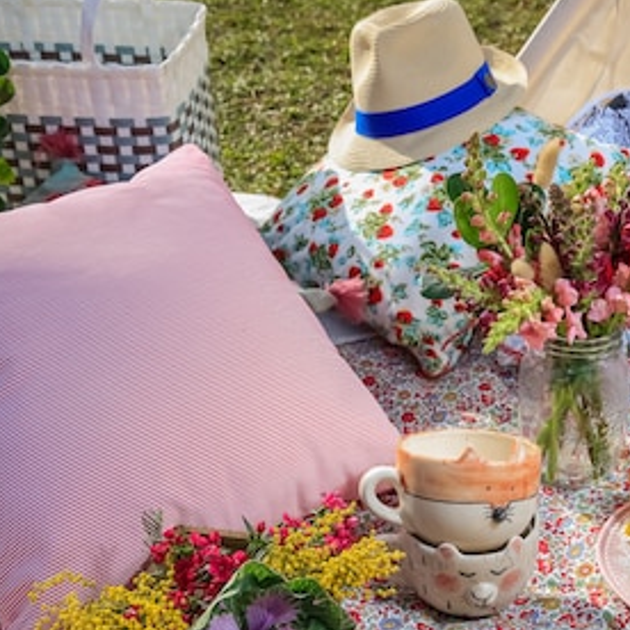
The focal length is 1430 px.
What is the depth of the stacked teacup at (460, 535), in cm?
199.4
